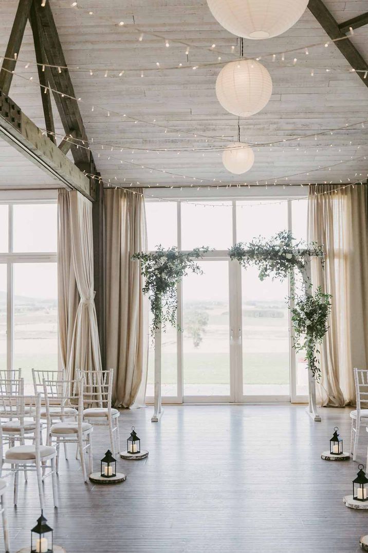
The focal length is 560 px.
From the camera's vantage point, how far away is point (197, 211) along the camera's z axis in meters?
9.34

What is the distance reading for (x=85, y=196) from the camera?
8.38m

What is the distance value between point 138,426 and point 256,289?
121 inches

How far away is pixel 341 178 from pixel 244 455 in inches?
193

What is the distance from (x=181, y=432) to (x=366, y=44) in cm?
519

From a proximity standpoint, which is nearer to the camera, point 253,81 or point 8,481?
point 253,81

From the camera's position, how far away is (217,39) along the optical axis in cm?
650

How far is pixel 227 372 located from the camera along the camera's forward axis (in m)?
9.19

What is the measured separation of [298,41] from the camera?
656 cm

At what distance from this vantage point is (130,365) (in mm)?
8852

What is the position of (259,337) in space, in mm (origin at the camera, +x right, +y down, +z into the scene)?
(1232, 1005, 9195)

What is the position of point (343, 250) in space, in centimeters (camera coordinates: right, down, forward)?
(252, -42, 888)

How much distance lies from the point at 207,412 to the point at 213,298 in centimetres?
189

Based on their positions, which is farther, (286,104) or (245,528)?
(286,104)

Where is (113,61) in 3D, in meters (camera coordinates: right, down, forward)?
(-0.86, -2.62, 6.87)

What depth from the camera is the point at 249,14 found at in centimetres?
284

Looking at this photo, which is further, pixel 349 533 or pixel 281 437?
pixel 281 437

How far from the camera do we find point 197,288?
30.7 feet

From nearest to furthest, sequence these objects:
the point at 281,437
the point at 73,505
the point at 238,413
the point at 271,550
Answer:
the point at 271,550 → the point at 73,505 → the point at 281,437 → the point at 238,413

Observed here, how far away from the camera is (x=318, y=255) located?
7852 mm

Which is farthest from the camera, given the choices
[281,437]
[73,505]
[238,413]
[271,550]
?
[238,413]

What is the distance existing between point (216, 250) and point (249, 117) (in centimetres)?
237

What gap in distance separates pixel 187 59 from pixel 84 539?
5353mm
